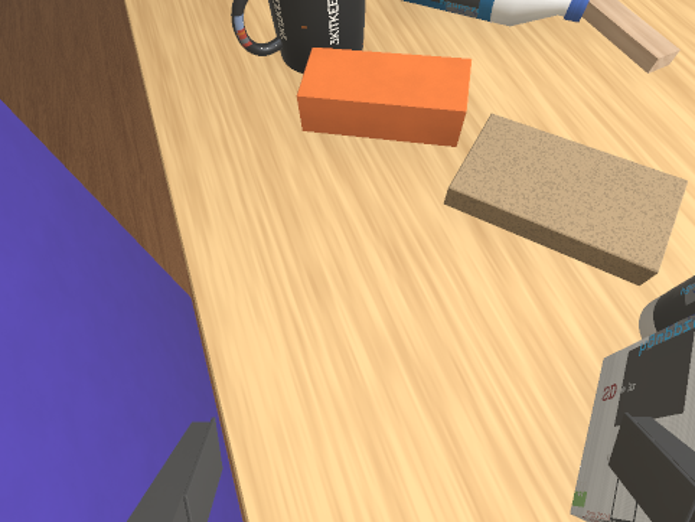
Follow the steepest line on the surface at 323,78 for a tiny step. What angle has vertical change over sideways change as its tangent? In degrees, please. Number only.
0

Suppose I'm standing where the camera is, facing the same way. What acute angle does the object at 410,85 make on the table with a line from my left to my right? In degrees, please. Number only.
11

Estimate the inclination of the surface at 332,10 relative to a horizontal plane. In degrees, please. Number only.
89

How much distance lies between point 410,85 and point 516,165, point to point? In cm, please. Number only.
9.9

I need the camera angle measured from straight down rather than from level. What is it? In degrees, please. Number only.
27

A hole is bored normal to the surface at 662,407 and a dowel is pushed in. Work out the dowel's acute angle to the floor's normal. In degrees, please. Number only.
90

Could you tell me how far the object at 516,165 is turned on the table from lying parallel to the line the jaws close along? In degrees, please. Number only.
32

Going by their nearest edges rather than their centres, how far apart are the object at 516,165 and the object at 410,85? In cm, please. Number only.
1.3

